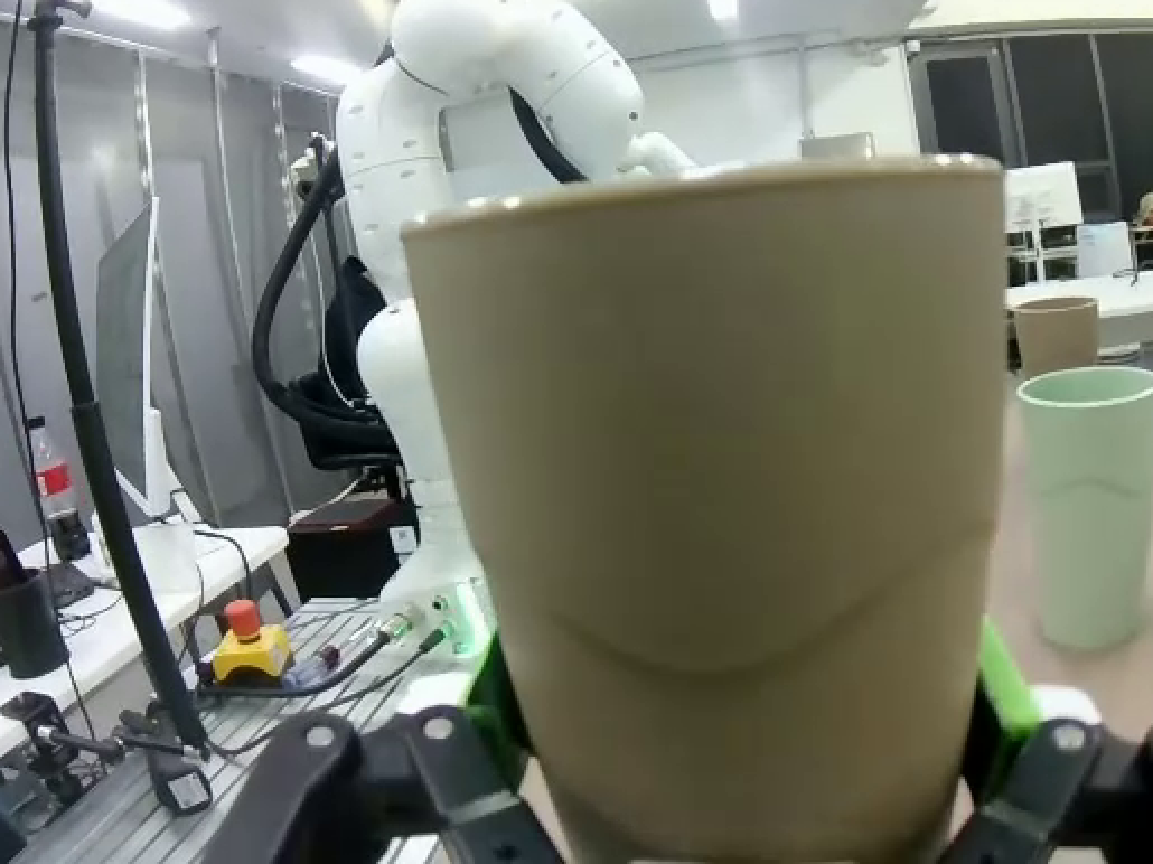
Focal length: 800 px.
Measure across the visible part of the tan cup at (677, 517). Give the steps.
Physical span ~ 5.7 cm
Edges: (468, 526), (994, 505)
Apparent span = sqrt((994 - 468)**2 + (526 - 505)**2) = 526 px
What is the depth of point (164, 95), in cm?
367.3
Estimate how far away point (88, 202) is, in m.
3.125
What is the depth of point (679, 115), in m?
5.814
